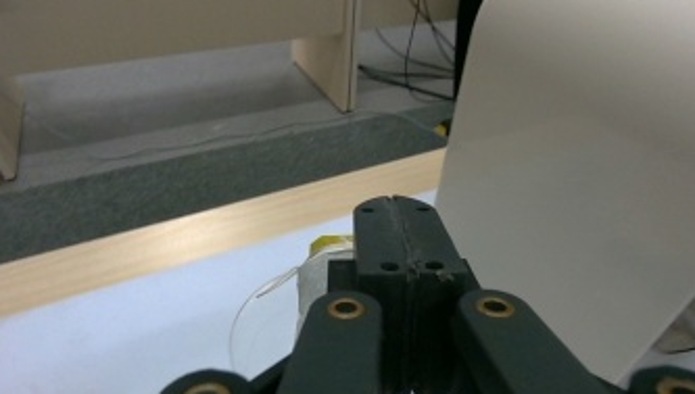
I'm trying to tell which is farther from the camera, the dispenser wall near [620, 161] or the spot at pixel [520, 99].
the spot at pixel [520, 99]
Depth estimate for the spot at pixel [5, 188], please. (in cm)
139.1 centimeters
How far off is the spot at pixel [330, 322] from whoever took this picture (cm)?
6.8 centimeters
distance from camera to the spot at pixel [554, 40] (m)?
0.202 meters
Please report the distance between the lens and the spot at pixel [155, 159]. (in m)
1.540 meters
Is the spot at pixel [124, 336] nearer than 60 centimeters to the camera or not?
yep
